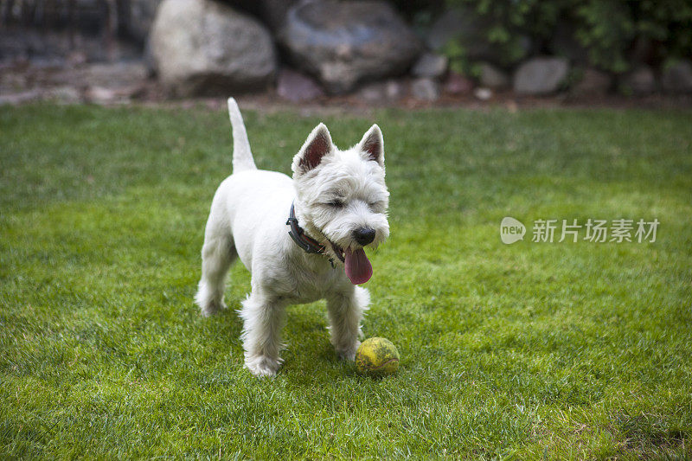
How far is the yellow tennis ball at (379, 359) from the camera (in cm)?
339.3
